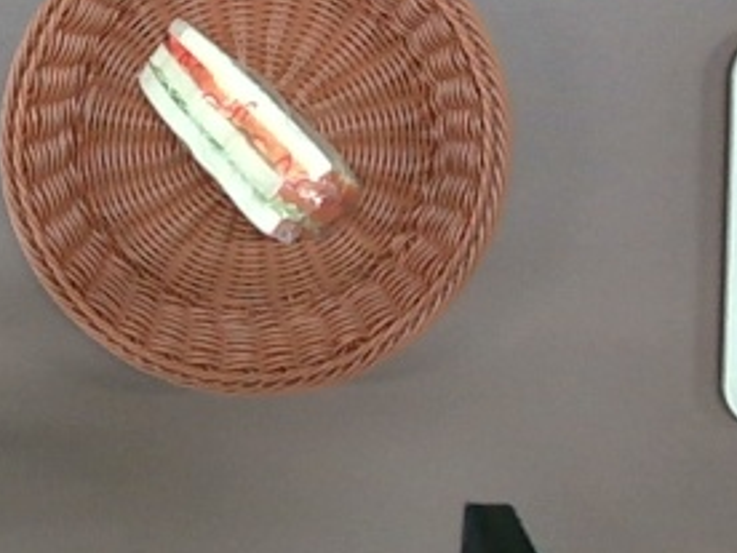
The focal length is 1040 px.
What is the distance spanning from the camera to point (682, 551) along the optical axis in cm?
71.7

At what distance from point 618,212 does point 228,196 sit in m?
0.240

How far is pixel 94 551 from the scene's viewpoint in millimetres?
660

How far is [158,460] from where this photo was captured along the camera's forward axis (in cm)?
65.2

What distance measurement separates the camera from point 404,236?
61.3cm

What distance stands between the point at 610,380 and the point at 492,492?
0.112m

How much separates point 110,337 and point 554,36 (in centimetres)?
31.4

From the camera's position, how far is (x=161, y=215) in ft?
1.980

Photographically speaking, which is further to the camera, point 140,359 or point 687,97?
point 687,97

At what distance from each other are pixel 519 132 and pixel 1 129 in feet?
1.001

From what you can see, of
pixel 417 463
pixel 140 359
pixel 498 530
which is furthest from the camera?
pixel 417 463

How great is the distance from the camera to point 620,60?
2.077ft

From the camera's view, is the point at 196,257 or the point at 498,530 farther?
the point at 196,257

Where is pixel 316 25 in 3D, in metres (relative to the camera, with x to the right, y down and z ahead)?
(-0.031, -0.145, 0.589)

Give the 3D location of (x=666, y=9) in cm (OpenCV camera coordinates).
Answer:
(17.5, -16.0, 62.9)

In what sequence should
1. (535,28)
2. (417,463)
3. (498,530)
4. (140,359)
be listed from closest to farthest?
1. (498,530)
2. (140,359)
3. (535,28)
4. (417,463)

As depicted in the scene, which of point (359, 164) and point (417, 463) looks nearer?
point (359, 164)

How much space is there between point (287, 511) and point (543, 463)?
6.52 inches

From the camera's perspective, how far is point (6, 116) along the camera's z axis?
1.736ft

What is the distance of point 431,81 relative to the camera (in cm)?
58.7

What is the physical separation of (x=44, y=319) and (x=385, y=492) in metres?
0.242

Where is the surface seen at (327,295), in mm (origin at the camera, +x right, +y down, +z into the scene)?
(-26, 10, 619)

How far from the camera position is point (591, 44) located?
0.629m
